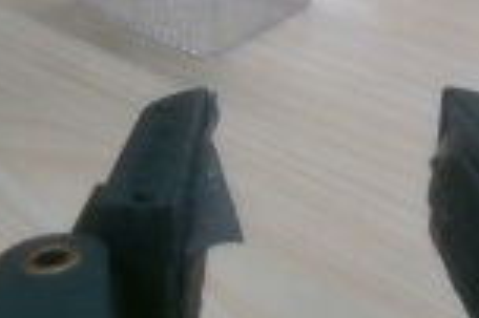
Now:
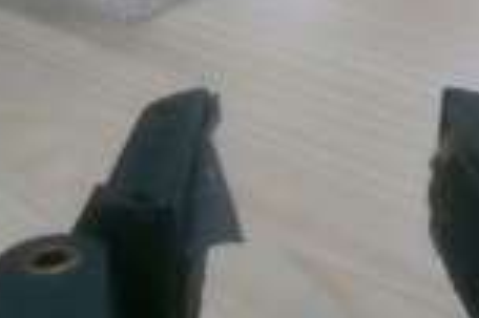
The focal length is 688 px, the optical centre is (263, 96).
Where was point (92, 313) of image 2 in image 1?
on the gripper
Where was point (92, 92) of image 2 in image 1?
hidden
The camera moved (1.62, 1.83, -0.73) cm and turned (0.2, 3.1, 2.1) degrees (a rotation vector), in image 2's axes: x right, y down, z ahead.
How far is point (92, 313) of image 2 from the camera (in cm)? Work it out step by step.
Same point in image 1: it moves with the camera, so can't triangulate
Depth ≈ 6.0 cm
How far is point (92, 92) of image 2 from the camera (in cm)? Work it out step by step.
Same point in image 1: hidden, so can't triangulate
Depth ≈ 26.8 cm
